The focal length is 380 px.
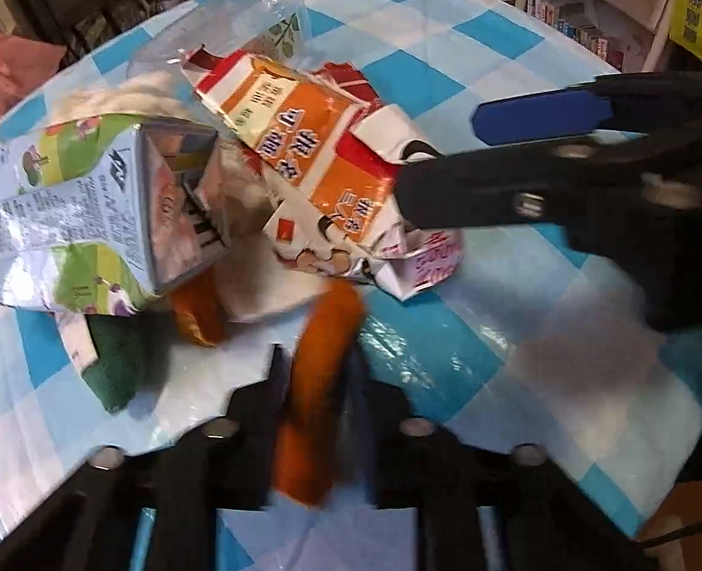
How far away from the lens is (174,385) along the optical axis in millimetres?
125

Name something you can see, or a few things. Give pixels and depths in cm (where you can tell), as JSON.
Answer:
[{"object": "blue-and-white checked table", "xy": [527, 352], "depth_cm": 12.8}, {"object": "clear plastic cup", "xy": [253, 17]}, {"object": "crumpled green-and-white drink carton", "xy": [59, 218], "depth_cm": 8.5}, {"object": "orange-and-white snack bag", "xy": [308, 133], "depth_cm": 13.1}, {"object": "green scrap", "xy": [120, 364], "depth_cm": 10.8}]

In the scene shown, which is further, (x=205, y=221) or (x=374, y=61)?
(x=374, y=61)

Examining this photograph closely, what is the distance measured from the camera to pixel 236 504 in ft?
0.20

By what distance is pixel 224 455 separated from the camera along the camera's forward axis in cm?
7.0

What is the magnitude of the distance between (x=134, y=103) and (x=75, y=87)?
18.9 centimetres

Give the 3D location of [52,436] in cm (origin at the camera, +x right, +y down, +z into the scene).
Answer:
(-12.4, 6.8, 11.2)

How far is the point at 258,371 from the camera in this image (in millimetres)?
128

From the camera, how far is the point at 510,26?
0.728ft

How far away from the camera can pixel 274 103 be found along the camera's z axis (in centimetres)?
13.2

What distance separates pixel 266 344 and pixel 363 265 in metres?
0.04

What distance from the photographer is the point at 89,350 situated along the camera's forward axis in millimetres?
104

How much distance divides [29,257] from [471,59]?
257mm

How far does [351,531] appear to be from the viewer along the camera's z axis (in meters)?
0.10

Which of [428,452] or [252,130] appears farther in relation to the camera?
[252,130]

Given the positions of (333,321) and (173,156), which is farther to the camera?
(333,321)

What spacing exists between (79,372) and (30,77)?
63.9 centimetres

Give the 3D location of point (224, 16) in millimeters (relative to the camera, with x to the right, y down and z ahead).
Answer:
(-62, -138, 149)
